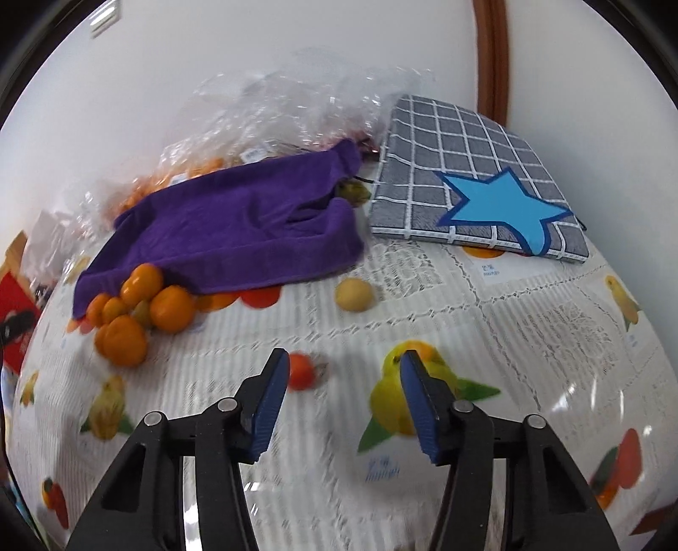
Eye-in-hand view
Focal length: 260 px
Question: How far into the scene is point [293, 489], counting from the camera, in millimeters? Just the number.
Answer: 106

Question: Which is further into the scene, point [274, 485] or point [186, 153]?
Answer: point [186, 153]

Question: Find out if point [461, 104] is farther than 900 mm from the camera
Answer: no

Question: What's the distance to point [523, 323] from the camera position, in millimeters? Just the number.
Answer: 160

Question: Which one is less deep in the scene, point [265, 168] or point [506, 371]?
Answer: point [506, 371]

